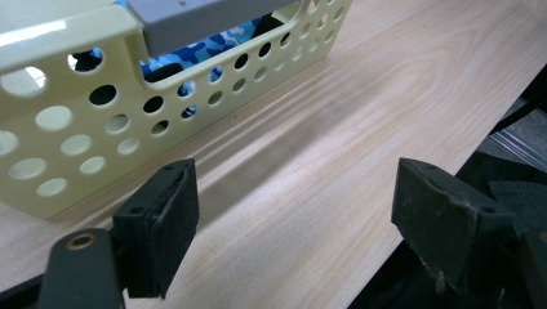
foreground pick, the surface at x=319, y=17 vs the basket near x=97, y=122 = The basket near x=97, y=122
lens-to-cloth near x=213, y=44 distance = 0.142 m
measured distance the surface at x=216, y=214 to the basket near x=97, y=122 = 0.061 m
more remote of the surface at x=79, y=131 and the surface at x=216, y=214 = The surface at x=216, y=214
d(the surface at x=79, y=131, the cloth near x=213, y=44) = 0.077 m
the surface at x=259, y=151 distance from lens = 0.150 m
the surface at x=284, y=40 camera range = 0.145 m
